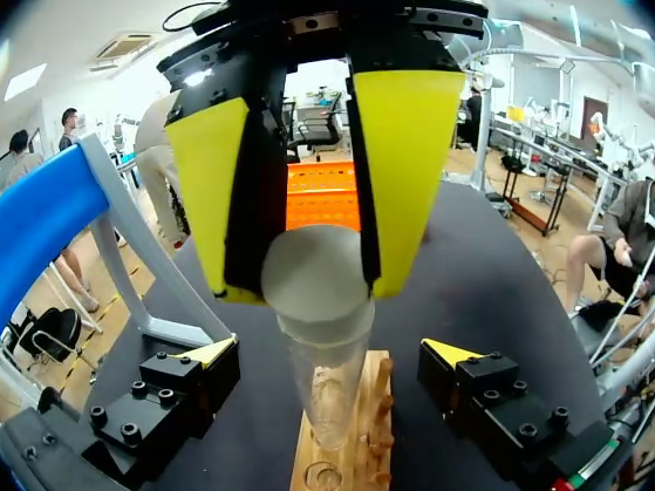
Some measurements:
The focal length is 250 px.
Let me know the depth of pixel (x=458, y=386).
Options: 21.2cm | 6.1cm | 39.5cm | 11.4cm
6.1cm

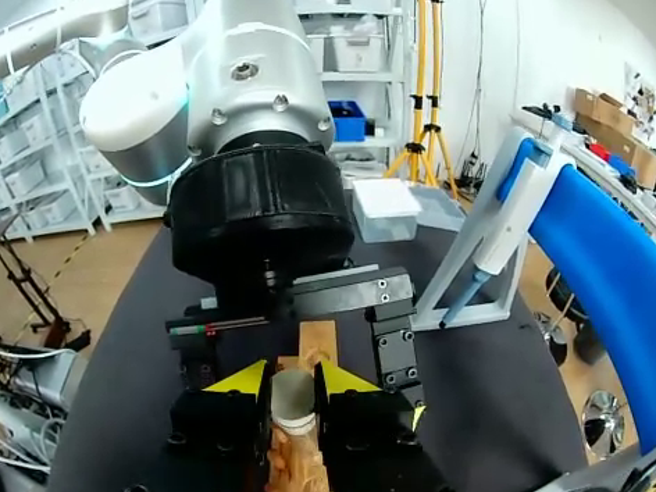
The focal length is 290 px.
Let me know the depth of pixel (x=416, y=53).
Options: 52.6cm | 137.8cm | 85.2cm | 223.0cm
137.8cm

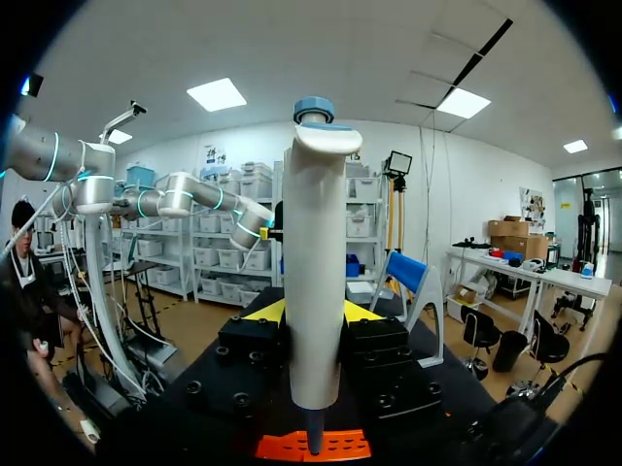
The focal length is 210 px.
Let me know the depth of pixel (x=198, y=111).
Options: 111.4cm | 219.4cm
219.4cm

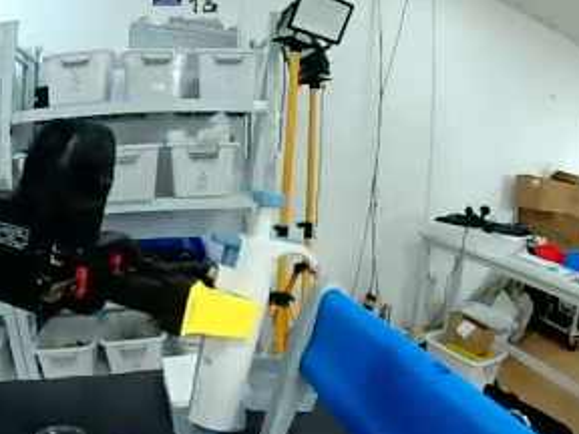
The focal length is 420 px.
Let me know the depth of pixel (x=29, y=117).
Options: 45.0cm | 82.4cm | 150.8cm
150.8cm

